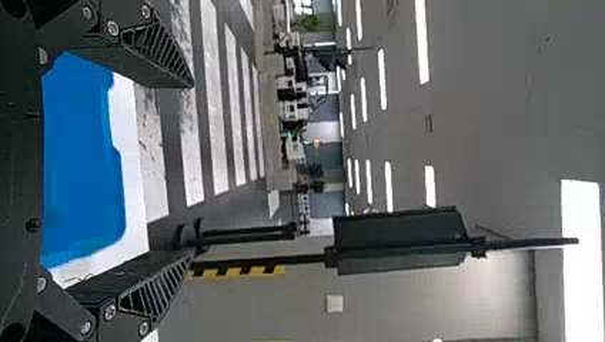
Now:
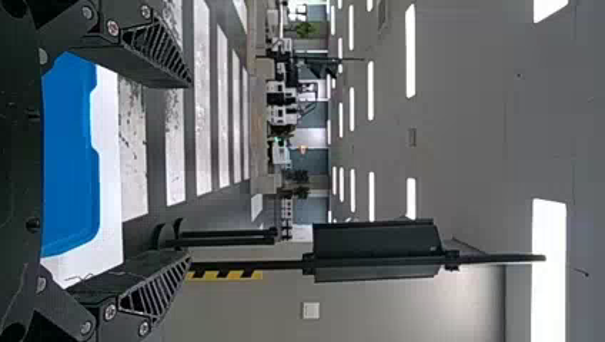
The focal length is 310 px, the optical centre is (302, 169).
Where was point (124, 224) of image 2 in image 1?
[149, 225]
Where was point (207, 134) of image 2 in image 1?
[221, 133]
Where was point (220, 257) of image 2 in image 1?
[242, 254]
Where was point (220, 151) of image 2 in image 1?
[235, 150]
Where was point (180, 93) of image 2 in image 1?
[192, 94]
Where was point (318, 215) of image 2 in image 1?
[335, 209]
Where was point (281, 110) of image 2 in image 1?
[293, 105]
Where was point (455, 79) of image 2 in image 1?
[471, 60]
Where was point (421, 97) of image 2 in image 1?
[436, 82]
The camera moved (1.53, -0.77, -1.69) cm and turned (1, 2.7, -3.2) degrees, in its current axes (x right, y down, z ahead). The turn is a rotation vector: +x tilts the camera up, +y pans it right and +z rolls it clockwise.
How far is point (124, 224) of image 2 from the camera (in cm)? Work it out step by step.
In image 1: (149, 225)
Lens distortion: small
Corrected for the turn = (149, 225) rotated by (-1, -2.7, 3.2) degrees = (127, 223)
Shift in x = 127 - 124 = 3 px, too small to triangulate
Estimated depth ~ 193.5 cm
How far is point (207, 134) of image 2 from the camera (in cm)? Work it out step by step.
In image 1: (221, 133)
Lens distortion: small
Corrected for the turn = (221, 133) rotated by (-1, -2.7, 3.2) degrees = (207, 133)
Shift in y = 133 - 134 = -1 px, too small to triangulate
Estimated depth ~ 370.2 cm
